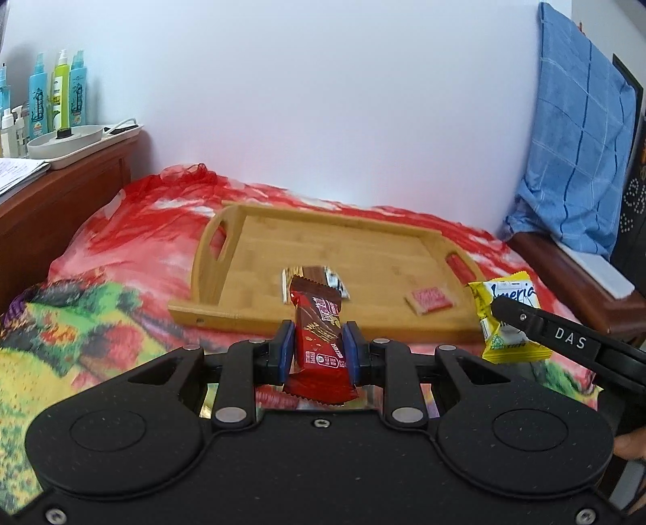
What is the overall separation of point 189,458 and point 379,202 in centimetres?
70.1

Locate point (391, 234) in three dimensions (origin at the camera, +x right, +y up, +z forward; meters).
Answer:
(0.119, 0.035, 0.505)

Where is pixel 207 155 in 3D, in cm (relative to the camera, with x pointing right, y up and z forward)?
(-26.2, 22.9, 63.3)

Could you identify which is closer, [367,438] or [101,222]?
[367,438]

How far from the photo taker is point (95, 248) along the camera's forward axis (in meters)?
0.352

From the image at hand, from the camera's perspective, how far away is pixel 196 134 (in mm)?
605

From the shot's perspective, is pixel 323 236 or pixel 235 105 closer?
pixel 323 236

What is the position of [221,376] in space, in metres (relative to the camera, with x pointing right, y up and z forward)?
(-0.028, -0.034, 0.076)

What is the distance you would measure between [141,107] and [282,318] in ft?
2.066

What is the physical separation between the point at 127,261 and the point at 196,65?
461 millimetres

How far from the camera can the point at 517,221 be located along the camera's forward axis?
663 millimetres

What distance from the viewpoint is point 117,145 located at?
1.553 feet

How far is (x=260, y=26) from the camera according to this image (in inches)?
19.20

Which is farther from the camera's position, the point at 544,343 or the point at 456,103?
the point at 456,103

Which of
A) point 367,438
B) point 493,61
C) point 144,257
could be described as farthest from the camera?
point 493,61

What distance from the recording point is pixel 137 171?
2.086ft

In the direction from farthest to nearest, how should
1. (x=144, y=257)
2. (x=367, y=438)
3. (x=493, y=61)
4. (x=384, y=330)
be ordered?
(x=493, y=61), (x=144, y=257), (x=384, y=330), (x=367, y=438)

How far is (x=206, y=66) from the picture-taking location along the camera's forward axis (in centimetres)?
52.5

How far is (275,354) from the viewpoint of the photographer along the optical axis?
0.336 feet

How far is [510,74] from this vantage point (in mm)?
527

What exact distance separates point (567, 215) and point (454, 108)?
0.410m

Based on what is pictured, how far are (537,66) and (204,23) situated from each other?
2.633 ft

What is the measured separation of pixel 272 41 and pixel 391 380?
2.152 feet
